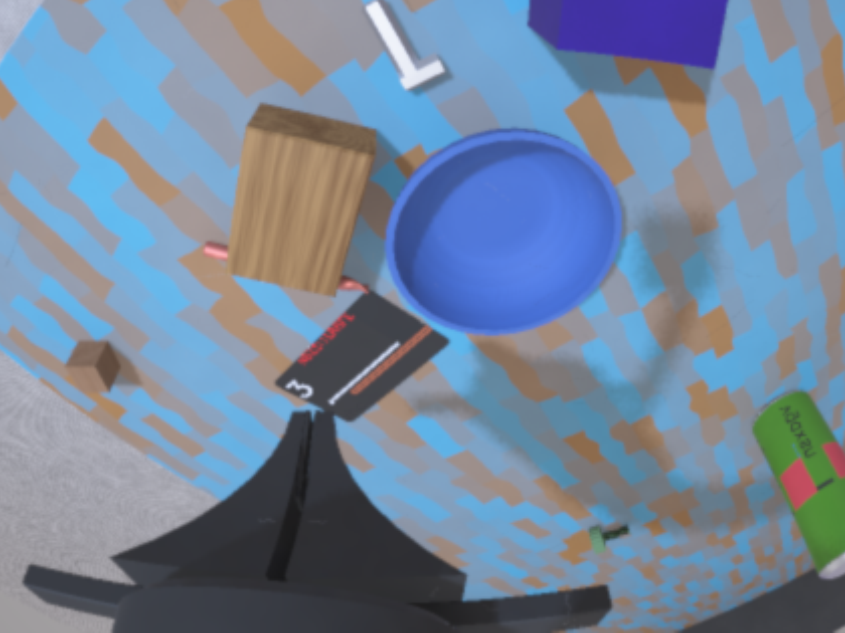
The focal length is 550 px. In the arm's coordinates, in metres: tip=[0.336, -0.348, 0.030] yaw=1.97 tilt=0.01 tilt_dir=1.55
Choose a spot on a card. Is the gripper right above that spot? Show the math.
Card: pixel (361, 358)
Going straight down, the gripper lands at: (335, 240)
Offset right in the picture ≈ 0.002 m
Offset up in the picture ≈ -0.090 m
Picture right, in the arm's axes = (cos(yaw), sin(yaw)) = (cos(1.97), sin(1.97)) = (-0.389, 0.921)
Picture up, in the arm's axes = (-sin(yaw), cos(yaw)) = (-0.921, -0.389)
Move = offset right * picture right + offset up * picture up = 0.002 * (-0.389, 0.921) + (-0.090) * (-0.921, -0.389) = (0.082, 0.037) m
Target = tip + move = (0.336, -0.348) + (0.082, 0.037) = (0.418, -0.311) m
Length of the move = sqrt(0.082^2 + 0.037^2) = 0.090 m
Lined up (within 0.02 m)? 0.090 >= 0.02, so no
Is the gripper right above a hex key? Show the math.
Hex key: pixel (401, 47)
Going straight down, the gripper lands at: (335, 240)
Offset right in the picture ≈ 0.027 m
Offset up in the picture ≈ 0.068 m
Picture right, in the arm's axes = (cos(yaw), sin(yaw)) = (cos(1.97), sin(1.97)) = (-0.389, 0.921)
Picture up, in the arm's axes = (-sin(yaw), cos(yaw)) = (-0.921, -0.389)
Move = offset right * picture right + offset up * picture up = 0.027 * (-0.389, 0.921) + 0.068 * (-0.921, -0.389) = (-0.073, -0.002) m
Target = tip + move = (0.336, -0.348) + (-0.073, -0.002) = (0.263, -0.350) m
Length of the move = sqrt((-0.073)^2 + (-0.002)^2) = 0.073 m
Lined up (within 0.02 m)? 0.073 >= 0.02, so no
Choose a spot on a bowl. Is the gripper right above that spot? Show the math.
Bowl: pixel (503, 232)
Going straight down, the gripper lands at: (335, 240)
Offset right in the picture ≈ 0.069 m
Offset up in the picture ≈ -0.013 m
Picture right, in the arm's axes = (cos(yaw), sin(yaw)) = (cos(1.97), sin(1.97)) = (-0.389, 0.921)
Picture up, in the arm's axes = (-sin(yaw), cos(yaw)) = (-0.921, -0.389)
Move = offset right * picture right + offset up * picture up = 0.069 * (-0.389, 0.921) + (-0.013) * (-0.921, -0.389) = (-0.015, 0.069) m
Target = tip + move = (0.336, -0.348) + (-0.015, 0.069) = (0.321, -0.279) m
Length of the move = sqrt((-0.015)^2 + 0.069^2) = 0.071 m
Lined up (within 0.02 m)? 0.071 >= 0.02, so no
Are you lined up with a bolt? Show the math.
Bolt: pixel (600, 537)
Going straight down, the gripper lands at: (335, 240)
Offset right in the picture ≈ 0.181 m
Offset up in the picture ≈ -0.303 m
Picture right, in the arm's axes = (cos(yaw), sin(yaw)) = (cos(1.97), sin(1.97)) = (-0.389, 0.921)
Picture up, in the arm's axes = (-sin(yaw), cos(yaw)) = (-0.921, -0.389)
Move = offset right * picture right + offset up * picture up = 0.181 * (-0.389, 0.921) + (-0.303) * (-0.921, -0.389) = (0.209, 0.285) m
Target = tip + move = (0.336, -0.348) + (0.209, 0.285) = (0.545, -0.063) m
Length of the move = sqrt(0.209^2 + 0.285^2) = 0.353 m
Lined up (within 0.02 m)? 0.353 >= 0.02, so no
